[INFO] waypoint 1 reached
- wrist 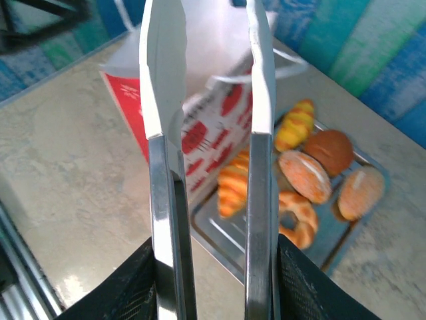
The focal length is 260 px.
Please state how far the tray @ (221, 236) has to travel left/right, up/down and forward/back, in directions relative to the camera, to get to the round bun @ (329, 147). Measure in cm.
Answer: 20.3 cm to the right, 16.0 cm up and 2.2 cm forward
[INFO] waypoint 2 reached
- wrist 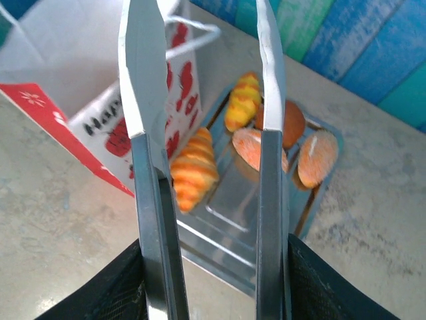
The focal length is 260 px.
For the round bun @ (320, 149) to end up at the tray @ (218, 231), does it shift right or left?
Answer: left
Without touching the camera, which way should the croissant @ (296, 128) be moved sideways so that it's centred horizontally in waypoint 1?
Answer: left
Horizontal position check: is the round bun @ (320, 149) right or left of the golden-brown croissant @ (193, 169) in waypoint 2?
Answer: right
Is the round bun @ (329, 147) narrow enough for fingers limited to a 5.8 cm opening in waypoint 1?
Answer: no
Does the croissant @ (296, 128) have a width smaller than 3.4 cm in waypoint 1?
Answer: no
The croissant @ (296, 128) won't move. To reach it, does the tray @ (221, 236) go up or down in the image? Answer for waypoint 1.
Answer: up
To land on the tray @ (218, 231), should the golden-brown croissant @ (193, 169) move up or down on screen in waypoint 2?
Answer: down
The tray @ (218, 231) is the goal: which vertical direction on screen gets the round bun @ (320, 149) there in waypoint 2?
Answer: down
